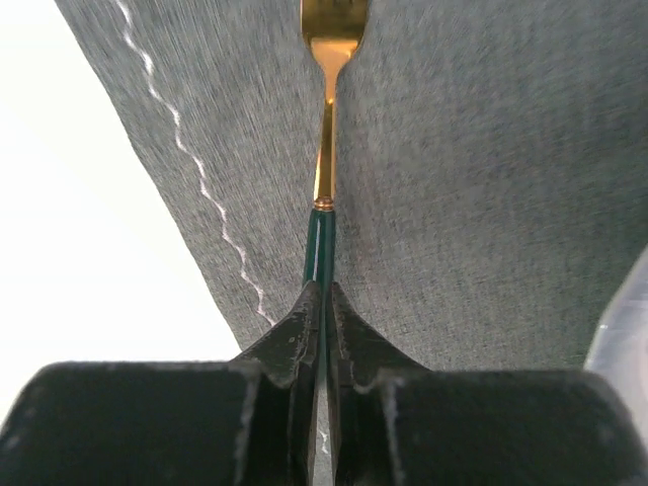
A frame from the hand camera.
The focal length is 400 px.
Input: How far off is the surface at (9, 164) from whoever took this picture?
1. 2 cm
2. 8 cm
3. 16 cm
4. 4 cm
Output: 3
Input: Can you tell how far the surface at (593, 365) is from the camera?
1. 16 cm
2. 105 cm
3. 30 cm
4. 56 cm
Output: 1
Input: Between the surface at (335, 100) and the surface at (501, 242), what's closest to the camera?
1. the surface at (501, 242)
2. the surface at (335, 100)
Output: 2
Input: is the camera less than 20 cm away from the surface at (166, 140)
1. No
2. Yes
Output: 2
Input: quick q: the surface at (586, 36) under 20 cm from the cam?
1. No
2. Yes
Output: 2
